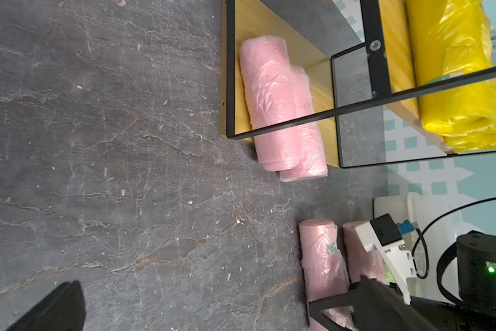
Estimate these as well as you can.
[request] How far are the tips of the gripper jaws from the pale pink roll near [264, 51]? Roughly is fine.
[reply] 28cm
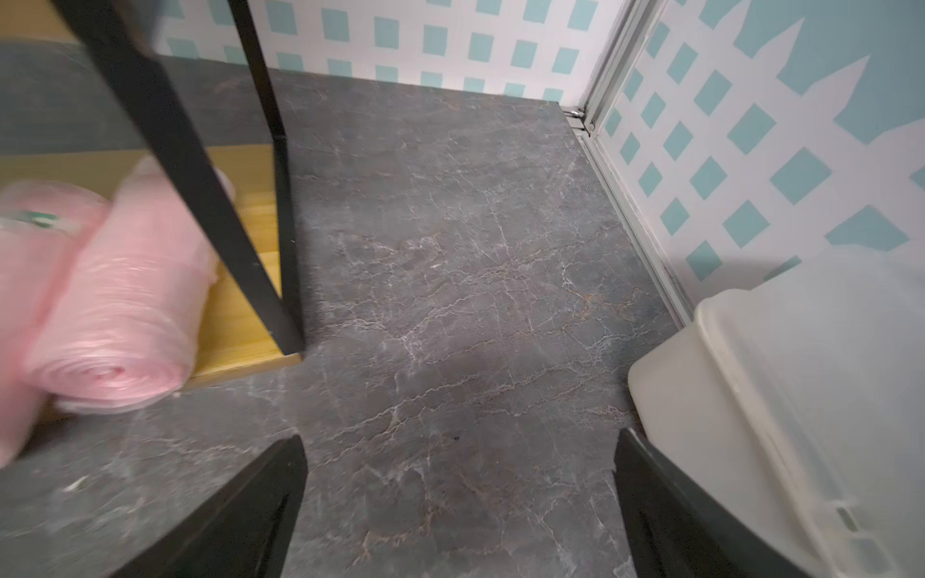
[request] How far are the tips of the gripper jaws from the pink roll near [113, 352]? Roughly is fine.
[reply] 15cm
